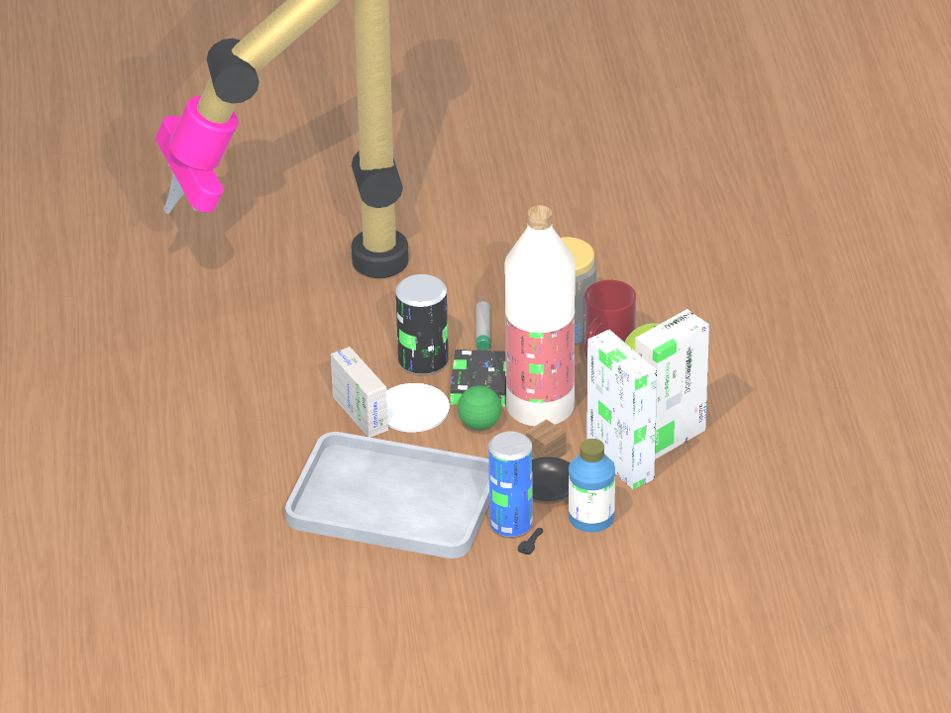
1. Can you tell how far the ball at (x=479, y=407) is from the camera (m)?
Approximately 4.52 meters
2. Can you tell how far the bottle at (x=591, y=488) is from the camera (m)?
Approximately 4.35 meters
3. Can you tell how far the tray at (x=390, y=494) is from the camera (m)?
Approximately 4.46 meters
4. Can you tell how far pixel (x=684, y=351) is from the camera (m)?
Approximately 4.43 meters
